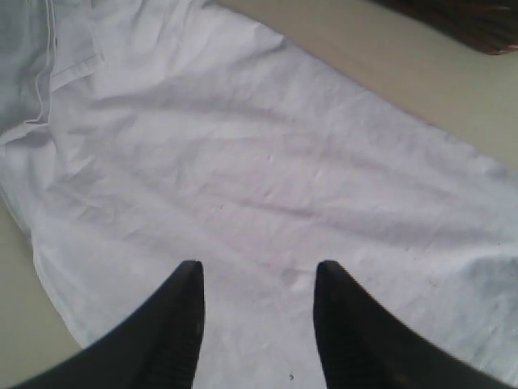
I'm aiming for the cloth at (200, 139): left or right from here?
Left
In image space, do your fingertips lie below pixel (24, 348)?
No
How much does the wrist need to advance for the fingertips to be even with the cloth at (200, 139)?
198 mm
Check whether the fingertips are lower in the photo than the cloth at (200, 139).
Yes
